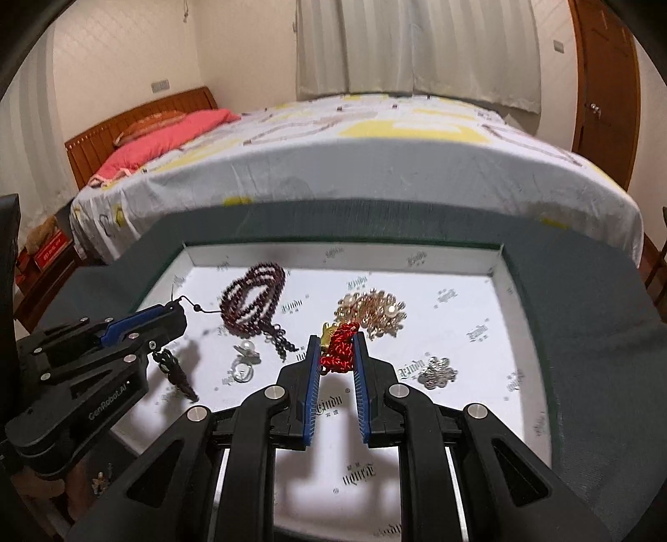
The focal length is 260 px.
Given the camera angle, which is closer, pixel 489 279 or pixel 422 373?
pixel 422 373

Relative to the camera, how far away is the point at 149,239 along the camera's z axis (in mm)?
388

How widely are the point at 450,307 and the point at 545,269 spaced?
5.77 inches

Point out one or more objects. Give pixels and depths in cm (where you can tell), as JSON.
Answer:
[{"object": "red braided cord", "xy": [340, 348]}, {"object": "white tray", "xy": [498, 259], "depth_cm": 18.6}]

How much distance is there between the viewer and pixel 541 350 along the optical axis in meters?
0.114

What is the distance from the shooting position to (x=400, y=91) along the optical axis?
4.034ft

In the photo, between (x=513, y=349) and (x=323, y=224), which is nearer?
(x=513, y=349)

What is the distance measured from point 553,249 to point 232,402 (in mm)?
380

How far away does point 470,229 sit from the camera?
0.283 metres

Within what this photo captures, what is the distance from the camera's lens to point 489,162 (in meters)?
0.291

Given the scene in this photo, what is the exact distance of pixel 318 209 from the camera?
1.173 feet

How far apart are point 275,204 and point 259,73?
1.784 m

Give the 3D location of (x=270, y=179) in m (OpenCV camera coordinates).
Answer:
(-0.116, -0.173, 0.409)

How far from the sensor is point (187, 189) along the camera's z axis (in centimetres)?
47.3

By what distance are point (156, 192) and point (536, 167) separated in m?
0.799

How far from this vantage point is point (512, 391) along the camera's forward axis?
126mm

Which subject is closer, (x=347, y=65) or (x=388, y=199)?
(x=388, y=199)

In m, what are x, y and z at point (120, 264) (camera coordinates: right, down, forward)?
(-0.372, -0.026, 0.321)
